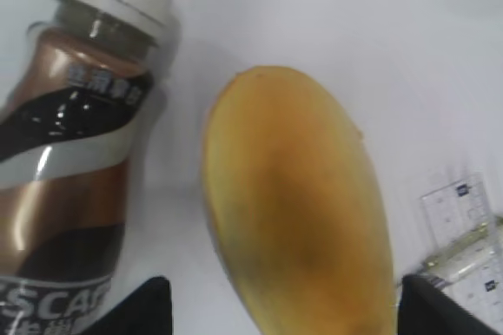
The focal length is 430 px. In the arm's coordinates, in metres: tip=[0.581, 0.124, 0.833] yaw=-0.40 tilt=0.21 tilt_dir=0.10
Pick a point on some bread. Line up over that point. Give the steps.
Bread: pixel (295, 229)
Going straight down, the gripper lands at: (281, 293)
Error right in the picture: about 0.004 m
Error up in the picture: about 0.020 m
Picture right, in the arm's axes = (cos(yaw), sin(yaw)) = (cos(-0.40), sin(-0.40)) = (0.921, -0.389)
Picture up, in the arm's axes = (-sin(yaw), cos(yaw)) = (0.389, 0.921)
Move = error right * picture right + error up * picture up = 0.004 * (0.921, -0.389) + 0.020 * (0.389, 0.921) = (0.011, 0.017) m
Target = tip + move = (0.581, 0.124) + (0.011, 0.017) = (0.592, 0.141) m
Length of the move = sqrt(0.011^2 + 0.017^2) = 0.02025 m
Lined up before the move (within 0.02 m)? 0.02025 >= 0.02, so no
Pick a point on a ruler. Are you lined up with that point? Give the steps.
Ruler: pixel (469, 252)
Going straight down, the gripper lands at: (281, 293)
Error right in the picture: about 0.096 m
Error up in the picture: about -0.014 m (measured parallel to the ground, though from here the point appears above the landing spot)
Picture right, in the arm's axes = (cos(yaw), sin(yaw)) = (cos(-0.40), sin(-0.40)) = (0.921, -0.389)
Picture up, in the arm's axes = (-sin(yaw), cos(yaw)) = (0.389, 0.921)
Move = error right * picture right + error up * picture up = 0.096 * (0.921, -0.389) + (-0.014) * (0.389, 0.921) = (0.083, -0.050) m
Target = tip + move = (0.581, 0.124) + (0.083, -0.050) = (0.664, 0.074) m
Length of the move = sqrt(0.083^2 + (-0.050)^2) = 0.097 m
Lined up (within 0.02 m)? 0.097 >= 0.02, so no
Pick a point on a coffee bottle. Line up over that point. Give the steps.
Coffee bottle: pixel (74, 166)
Going straight down, the gripper lands at: (281, 293)
Error right in the picture: about -0.058 m
Error up in the picture: about 0.036 m
Picture right, in the arm's axes = (cos(yaw), sin(yaw)) = (cos(-0.40), sin(-0.40)) = (0.921, -0.389)
Picture up, in the arm's axes = (-sin(yaw), cos(yaw)) = (0.389, 0.921)
Move = error right * picture right + error up * picture up = -0.058 * (0.921, -0.389) + 0.036 * (0.389, 0.921) = (-0.039, 0.056) m
Target = tip + move = (0.581, 0.124) + (-0.039, 0.056) = (0.542, 0.180) m
Length of the move = sqrt((-0.039)^2 + 0.056^2) = 0.068 m
Lined up before the move (within 0.02 m)? 0.068 >= 0.02, so no
